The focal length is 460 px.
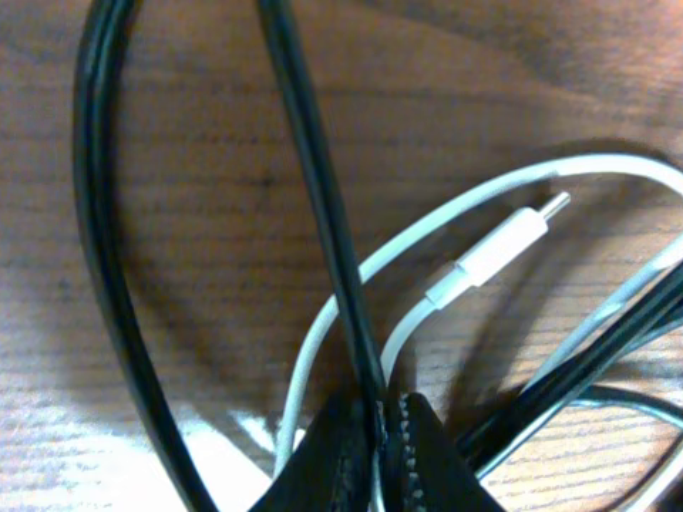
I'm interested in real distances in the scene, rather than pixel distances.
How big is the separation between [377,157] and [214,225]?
0.03 m

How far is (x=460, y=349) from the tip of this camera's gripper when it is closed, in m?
0.02

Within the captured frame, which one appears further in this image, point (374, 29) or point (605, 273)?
point (605, 273)

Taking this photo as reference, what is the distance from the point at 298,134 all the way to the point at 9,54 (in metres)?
0.04

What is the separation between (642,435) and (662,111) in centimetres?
8.1

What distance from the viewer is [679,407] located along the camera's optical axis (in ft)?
0.35

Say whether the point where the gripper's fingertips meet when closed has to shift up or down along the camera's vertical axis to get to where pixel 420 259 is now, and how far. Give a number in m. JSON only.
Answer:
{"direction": "up", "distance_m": 0.033}

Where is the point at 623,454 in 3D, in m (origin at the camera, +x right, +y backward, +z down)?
(0.073, -0.113, 0.051)

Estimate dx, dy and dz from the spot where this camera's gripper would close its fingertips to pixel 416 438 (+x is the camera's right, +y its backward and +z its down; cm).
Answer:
(0.5, 2.3, -0.5)

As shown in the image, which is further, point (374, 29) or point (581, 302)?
point (581, 302)

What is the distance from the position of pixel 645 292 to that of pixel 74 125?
114 millimetres

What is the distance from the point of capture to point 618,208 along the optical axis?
0.299ft

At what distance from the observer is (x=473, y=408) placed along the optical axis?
0.10 m

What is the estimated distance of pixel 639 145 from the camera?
0.287ft

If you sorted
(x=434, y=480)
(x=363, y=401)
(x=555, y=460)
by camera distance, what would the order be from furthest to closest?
(x=555, y=460)
(x=363, y=401)
(x=434, y=480)

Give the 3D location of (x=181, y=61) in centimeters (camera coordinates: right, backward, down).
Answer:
(-2.4, -7.3, -3.0)

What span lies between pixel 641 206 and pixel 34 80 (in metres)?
0.11

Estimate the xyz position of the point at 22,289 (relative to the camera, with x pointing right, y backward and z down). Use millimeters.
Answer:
(-53, -80, 6)

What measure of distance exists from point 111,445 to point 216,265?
0.138 ft

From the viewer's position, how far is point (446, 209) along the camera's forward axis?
0.09 m

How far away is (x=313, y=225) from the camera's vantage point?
0.275 ft

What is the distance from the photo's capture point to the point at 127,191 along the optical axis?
7.8 cm

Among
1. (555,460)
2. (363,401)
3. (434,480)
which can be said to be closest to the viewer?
(434,480)

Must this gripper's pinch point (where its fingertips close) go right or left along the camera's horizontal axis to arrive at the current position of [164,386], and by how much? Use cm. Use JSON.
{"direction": "left", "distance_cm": 4.0}

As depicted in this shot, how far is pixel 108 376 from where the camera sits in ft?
0.29

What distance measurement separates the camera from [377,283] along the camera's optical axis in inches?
3.49

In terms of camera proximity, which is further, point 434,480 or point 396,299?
point 396,299
